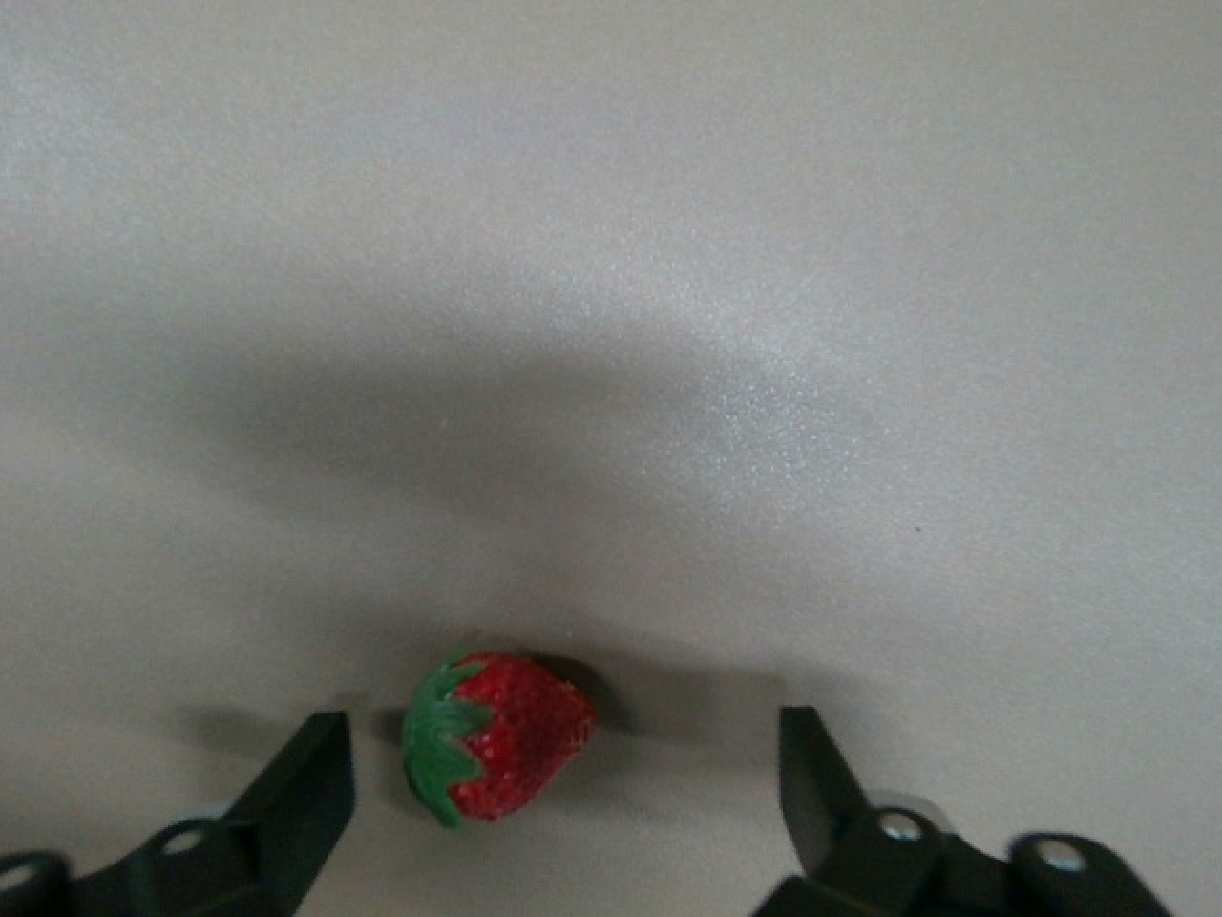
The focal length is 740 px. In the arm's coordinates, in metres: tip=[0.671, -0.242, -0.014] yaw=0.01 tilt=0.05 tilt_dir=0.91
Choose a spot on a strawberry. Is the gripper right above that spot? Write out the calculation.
Strawberry: pixel (501, 734)
Spot straight below the gripper: (567, 730)
Gap right in the picture ~ -0.011 m
Gap up in the picture ~ 0.013 m
Picture right, in the arm's axes = (cos(yaw), sin(yaw)) = (cos(0.01), sin(0.01)) = (1.000, 0.010)
Picture up, in the arm's axes = (-sin(yaw), cos(yaw)) = (-0.010, 1.000)
Move = gap right * picture right + gap up * picture up = -0.011 * (1.000, 0.010) + 0.013 * (-0.010, 1.000) = (-0.011, 0.013) m
New position = tip + move = (0.671, -0.242) + (-0.011, 0.013) = (0.660, -0.229) m
Distance to move = sqrt((-0.011)**2 + 0.013**2) = 0.017 m
Lined up (within 0.02 m)? 0.017 < 0.02, so yes
